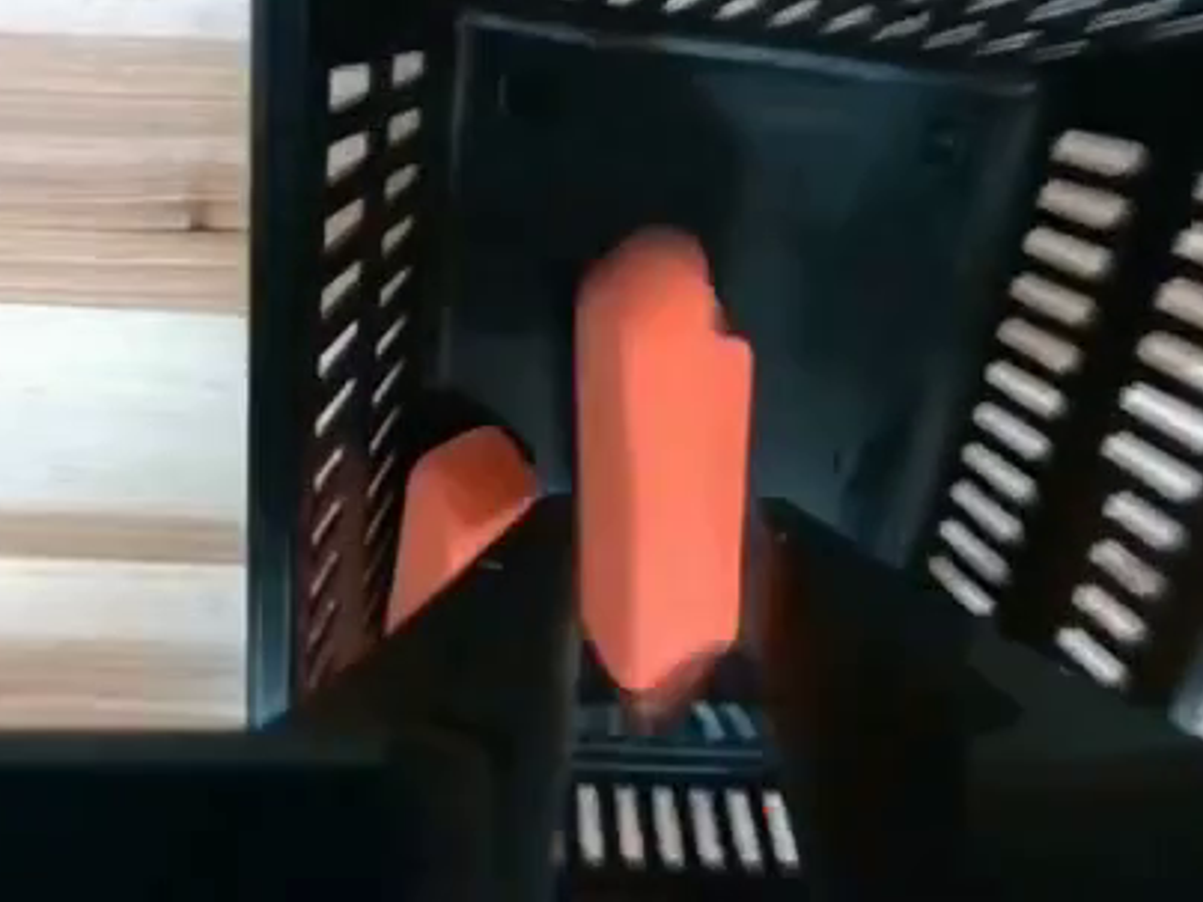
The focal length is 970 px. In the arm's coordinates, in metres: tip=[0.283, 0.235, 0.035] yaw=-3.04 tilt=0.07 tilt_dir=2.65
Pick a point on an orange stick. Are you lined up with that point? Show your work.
Orange stick: at (659, 474)
Where the gripper would land: (665, 532)
Error right in the picture: about -0.001 m
Error up in the picture: about 0.007 m
Picture right, in the arm's axes = (cos(yaw), sin(yaw)) = (cos(-3.04), sin(-3.04)) = (-0.995, -0.101)
Picture up, in the arm's axes = (-sin(yaw), cos(yaw)) = (0.101, -0.995)
Move = error right * picture right + error up * picture up = -0.001 * (-0.995, -0.101) + 0.007 * (0.101, -0.995) = (0.002, -0.007) m
New position = tip + move = (0.283, 0.235) + (0.002, -0.007) = (0.285, 0.228) m
Distance to move = sqrt(0.002^2 + (-0.007)^2) = 0.007 m
Lined up (within 0.02 m)? 0.007 < 0.02, so yes
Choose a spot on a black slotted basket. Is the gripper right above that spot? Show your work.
Black slotted basket: at (1168, 305)
Where the gripper would land: (665, 532)
Error right in the picture: about 0.062 m
Error up in the picture: about 0.022 m
Picture right, in the arm's axes = (cos(yaw), sin(yaw)) = (cos(-3.04), sin(-3.04)) = (-0.995, -0.101)
Picture up, in the arm's axes = (-sin(yaw), cos(yaw)) = (0.101, -0.995)
Move = error right * picture right + error up * picture up = 0.062 * (-0.995, -0.101) + 0.022 * (0.101, -0.995) = (-0.059, -0.028) m
New position = tip + move = (0.283, 0.235) + (-0.059, -0.028) = (0.224, 0.207) m
Distance to move = sqrt((-0.059)^2 + (-0.028)^2) = 0.065 m
Lined up (within 0.02 m)? 0.065 >= 0.02, so no
